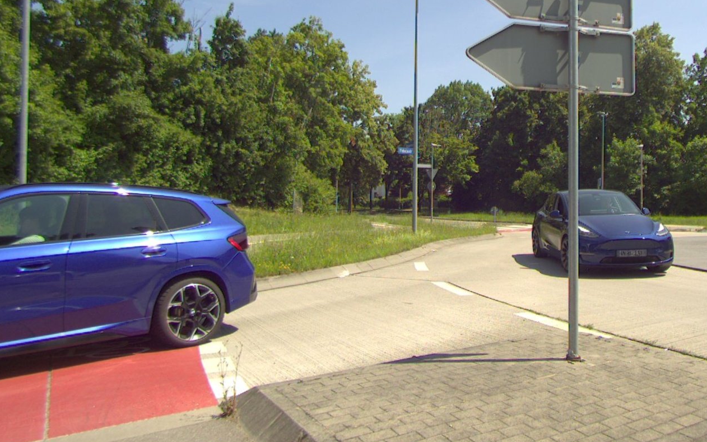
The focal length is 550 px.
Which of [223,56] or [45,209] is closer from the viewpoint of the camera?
[45,209]

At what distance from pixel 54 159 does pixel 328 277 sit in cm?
1347

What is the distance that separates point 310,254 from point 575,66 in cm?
798

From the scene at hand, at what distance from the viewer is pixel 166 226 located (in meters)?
7.16

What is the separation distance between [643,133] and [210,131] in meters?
39.7

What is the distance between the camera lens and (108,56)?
20.9m

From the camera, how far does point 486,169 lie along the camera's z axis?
6223 centimetres

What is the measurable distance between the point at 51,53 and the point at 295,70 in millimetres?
18151

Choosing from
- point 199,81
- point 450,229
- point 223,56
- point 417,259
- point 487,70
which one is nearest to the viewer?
point 487,70

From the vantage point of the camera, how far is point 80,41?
2261cm

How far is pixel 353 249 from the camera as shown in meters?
13.0

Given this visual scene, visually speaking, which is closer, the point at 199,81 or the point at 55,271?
the point at 55,271

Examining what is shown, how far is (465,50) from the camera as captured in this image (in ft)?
13.5

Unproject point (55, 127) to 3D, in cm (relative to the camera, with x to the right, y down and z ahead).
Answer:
(-942, -292, 1884)

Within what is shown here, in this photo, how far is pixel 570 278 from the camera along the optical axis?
9121 mm

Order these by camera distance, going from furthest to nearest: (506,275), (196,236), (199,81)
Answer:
(199,81), (506,275), (196,236)

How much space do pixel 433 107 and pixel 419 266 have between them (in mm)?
51140

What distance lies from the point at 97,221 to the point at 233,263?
1.40 meters

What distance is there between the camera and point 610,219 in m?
10.1

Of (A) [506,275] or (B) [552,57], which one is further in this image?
(A) [506,275]

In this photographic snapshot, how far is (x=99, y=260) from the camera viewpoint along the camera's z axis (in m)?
5.37

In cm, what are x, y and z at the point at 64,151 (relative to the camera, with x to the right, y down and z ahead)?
(-961, -229, 1980)

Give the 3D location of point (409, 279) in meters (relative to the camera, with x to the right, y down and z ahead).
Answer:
(0.98, 0.97, 9.59)
